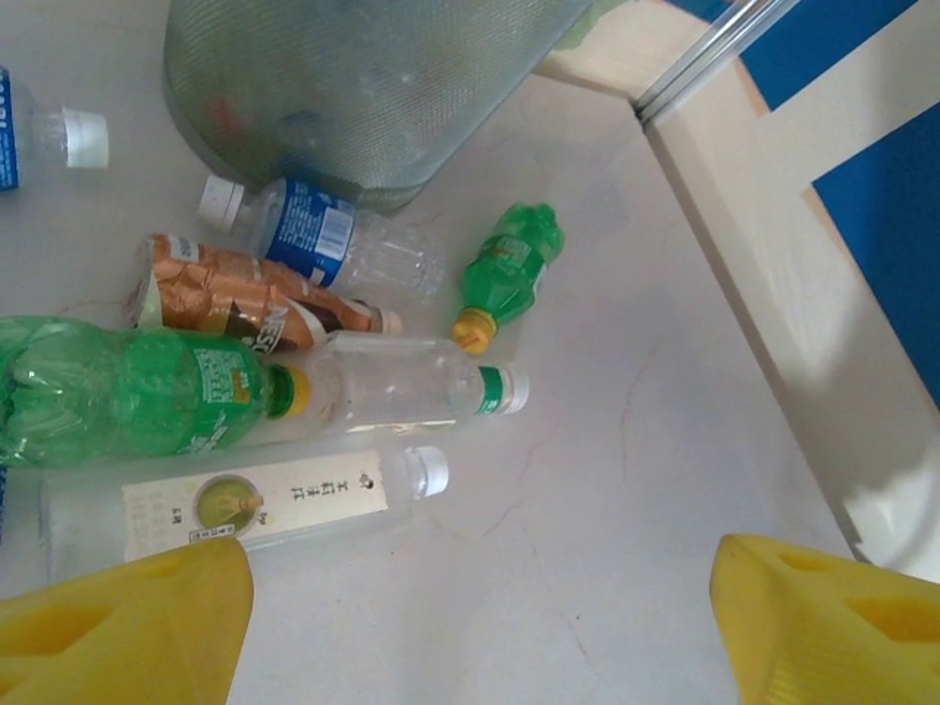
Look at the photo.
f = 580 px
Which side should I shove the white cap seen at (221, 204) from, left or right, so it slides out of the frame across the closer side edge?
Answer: right
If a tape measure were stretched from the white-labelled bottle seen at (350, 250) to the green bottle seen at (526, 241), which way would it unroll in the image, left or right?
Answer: right
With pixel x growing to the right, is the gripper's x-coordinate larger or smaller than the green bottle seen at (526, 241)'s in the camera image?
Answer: smaller
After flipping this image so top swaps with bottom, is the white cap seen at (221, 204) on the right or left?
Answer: left
